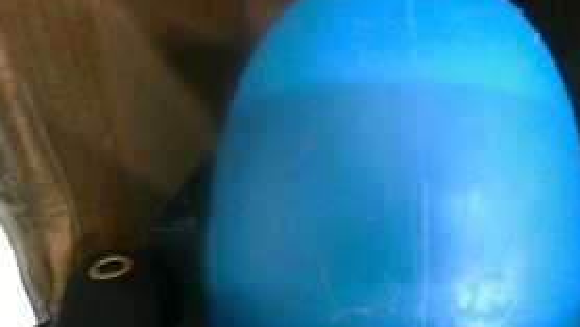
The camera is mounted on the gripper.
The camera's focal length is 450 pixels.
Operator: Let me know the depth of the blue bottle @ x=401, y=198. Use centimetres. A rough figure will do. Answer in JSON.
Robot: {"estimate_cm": 6}
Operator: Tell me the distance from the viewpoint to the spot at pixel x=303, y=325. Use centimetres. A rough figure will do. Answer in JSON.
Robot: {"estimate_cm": 6}
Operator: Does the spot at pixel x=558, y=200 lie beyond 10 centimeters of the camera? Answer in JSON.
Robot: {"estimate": false}
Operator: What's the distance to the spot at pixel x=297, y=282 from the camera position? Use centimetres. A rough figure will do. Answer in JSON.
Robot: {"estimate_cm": 6}
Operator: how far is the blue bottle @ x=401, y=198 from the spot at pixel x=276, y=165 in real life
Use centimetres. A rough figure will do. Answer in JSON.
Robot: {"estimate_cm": 2}
